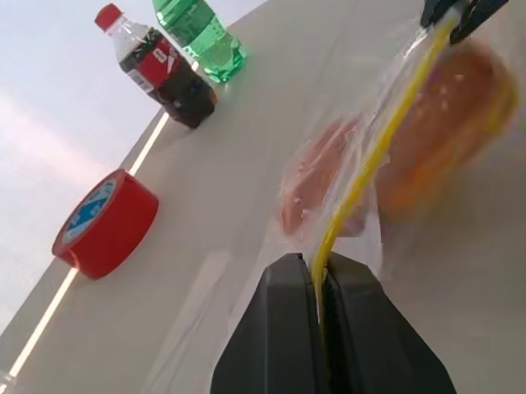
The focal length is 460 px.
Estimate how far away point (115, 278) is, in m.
0.432
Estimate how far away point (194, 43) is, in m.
0.546
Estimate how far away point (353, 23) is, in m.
0.407
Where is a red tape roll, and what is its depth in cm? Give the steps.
Position in the image: (113, 218)
Edge pixels: (74, 266), (140, 184)
Size in pixels = √((140 − 74)² + (266 − 184)²) = 105 px
True size ≈ 10.2 cm
Distance from the camera = focal length × true size / size in pixels = 460 × 10.2 / 105 = 44.7 cm
